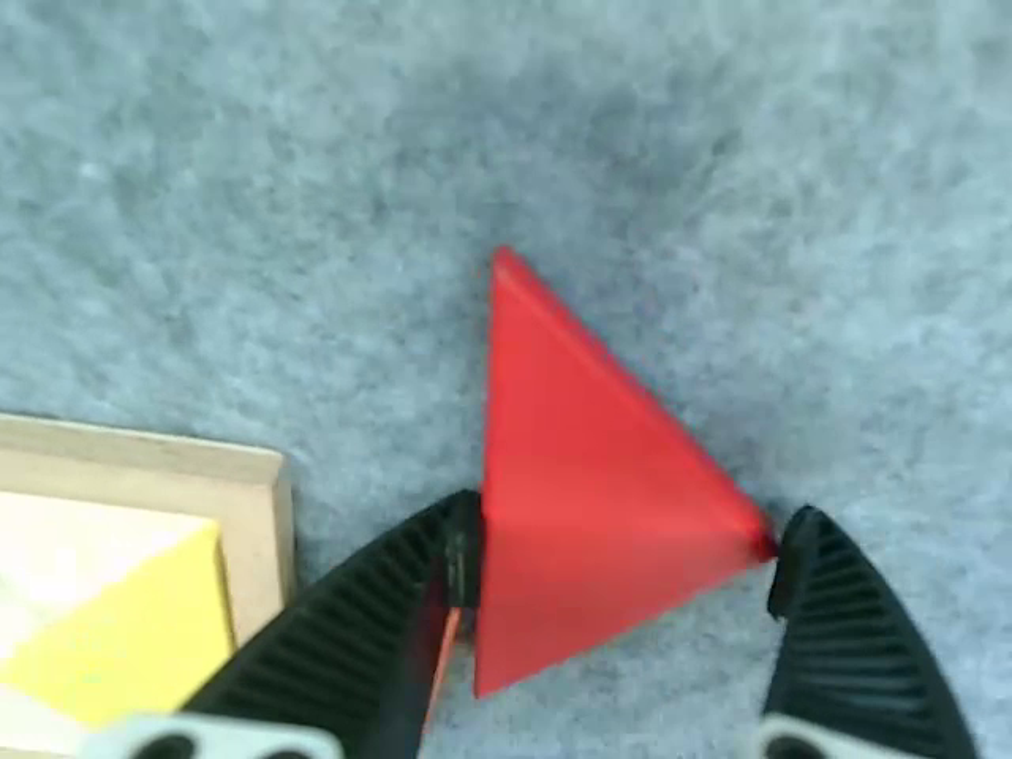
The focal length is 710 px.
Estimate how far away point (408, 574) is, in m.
0.100
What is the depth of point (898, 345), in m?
0.099
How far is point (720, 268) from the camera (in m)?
0.094
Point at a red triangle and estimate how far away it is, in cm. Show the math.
Location: (612, 517)
Endpoints: (485, 472), (733, 482)
Size in pixels = √((733 − 485)² + (482 − 472)²) = 248 px
True size ≈ 3.7 cm
Depth = focal length × true size ÷ size in pixels = 710 × 3.7 ÷ 248 = 10.6 cm
